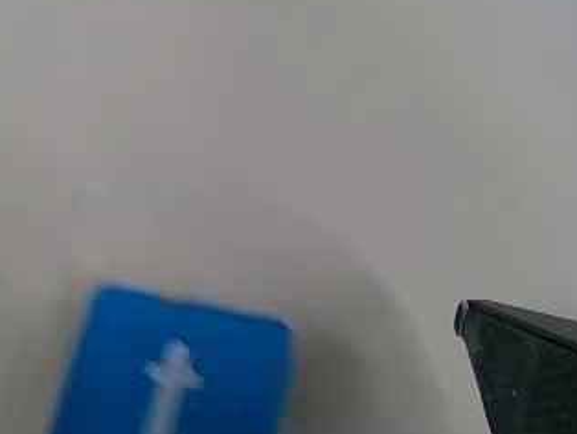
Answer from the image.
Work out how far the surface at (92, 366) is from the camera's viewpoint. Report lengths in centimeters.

10.1 centimetres

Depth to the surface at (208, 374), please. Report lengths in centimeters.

10.2 centimetres

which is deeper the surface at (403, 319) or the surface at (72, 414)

The surface at (403, 319)

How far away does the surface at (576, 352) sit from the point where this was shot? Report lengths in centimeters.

7.9 centimetres

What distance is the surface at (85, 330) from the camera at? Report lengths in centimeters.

10.5 centimetres

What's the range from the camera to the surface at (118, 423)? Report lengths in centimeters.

9.7 centimetres

